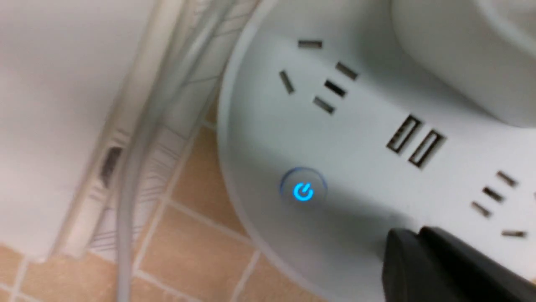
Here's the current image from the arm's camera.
What's the depth to the small round blue-lit button seen at <304, 188>? Round it.
0.13 meters
